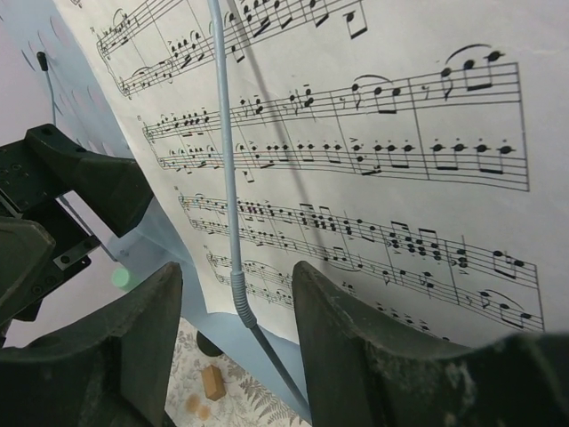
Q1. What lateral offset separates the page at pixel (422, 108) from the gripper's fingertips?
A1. right: 3.9 centimetres

